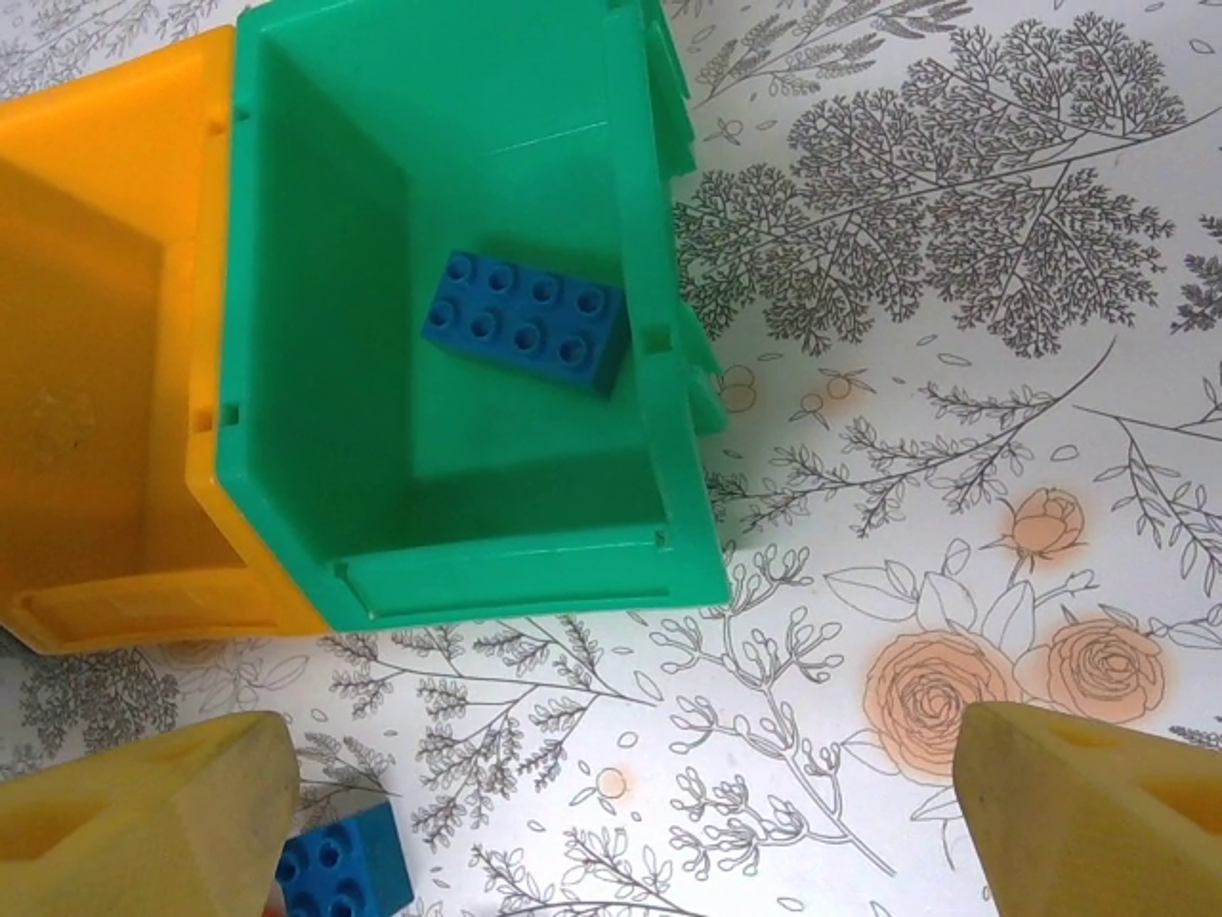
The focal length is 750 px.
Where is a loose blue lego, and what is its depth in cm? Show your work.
Position in the image: (344, 870)
Edge pixels: (280, 886), (404, 854)
Size in pixels = sqrt((404 - 280)^2 + (886 - 854)^2) = 128 px
Actual size ≈ 3.7 cm
Depth = focal length * actual size / size in pixels = 750 * 3.7 / 128 = 21.7 cm
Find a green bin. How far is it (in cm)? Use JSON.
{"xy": [516, 574], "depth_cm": 20.0}
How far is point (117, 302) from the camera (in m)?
0.29
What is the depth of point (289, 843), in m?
0.23
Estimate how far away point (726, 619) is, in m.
0.22
